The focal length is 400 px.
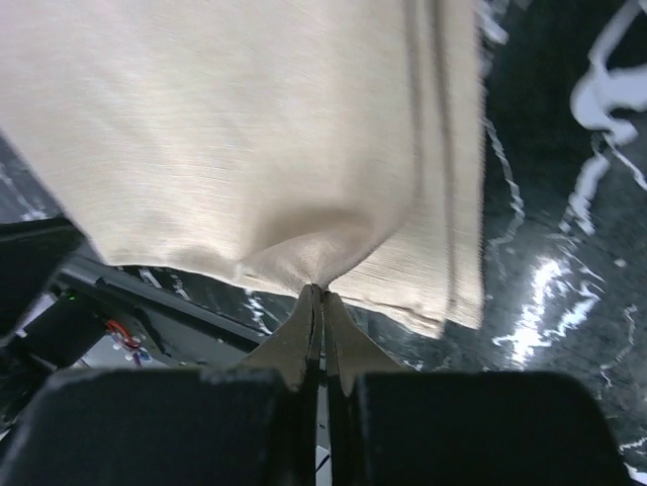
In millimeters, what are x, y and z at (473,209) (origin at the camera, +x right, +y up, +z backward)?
(50, 13, -134)

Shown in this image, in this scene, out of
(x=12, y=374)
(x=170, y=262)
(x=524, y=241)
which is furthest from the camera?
(x=12, y=374)

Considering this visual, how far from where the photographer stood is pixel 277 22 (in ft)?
0.411

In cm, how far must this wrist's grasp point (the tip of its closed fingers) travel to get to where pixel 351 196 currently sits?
4.1

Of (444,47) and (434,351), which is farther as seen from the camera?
(434,351)

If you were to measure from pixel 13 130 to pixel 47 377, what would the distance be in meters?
0.263

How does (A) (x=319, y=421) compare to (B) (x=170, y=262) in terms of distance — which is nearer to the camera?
(A) (x=319, y=421)

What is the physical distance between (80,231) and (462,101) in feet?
0.839

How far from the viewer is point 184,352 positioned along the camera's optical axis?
0.403m

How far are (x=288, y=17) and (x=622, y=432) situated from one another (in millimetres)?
212

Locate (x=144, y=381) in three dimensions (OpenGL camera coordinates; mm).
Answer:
(-16, -11, -33)

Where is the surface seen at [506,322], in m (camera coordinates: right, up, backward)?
(0.073, -0.031, -0.161)

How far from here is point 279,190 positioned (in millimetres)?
174

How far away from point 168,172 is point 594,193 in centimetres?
18.6

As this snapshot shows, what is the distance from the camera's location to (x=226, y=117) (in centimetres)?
16.2

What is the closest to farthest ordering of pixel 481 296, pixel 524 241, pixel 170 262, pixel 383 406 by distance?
pixel 383 406 < pixel 524 241 < pixel 481 296 < pixel 170 262

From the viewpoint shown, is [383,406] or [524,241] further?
[524,241]

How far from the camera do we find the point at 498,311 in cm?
16.0

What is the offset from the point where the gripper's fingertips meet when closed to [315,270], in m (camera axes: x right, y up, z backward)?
(-0.003, 0.009, -0.019)

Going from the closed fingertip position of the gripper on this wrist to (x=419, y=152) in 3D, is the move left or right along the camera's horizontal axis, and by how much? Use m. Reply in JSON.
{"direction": "right", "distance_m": 0.032}

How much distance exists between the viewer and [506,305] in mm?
156

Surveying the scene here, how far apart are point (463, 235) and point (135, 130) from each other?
0.163 metres

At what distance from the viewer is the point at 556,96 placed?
0.102 meters

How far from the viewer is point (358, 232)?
0.539 feet

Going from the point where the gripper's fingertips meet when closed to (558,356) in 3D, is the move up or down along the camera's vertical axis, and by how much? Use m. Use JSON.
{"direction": "down", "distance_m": 0.025}

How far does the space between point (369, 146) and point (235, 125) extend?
60 millimetres

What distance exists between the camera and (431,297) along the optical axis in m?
0.168
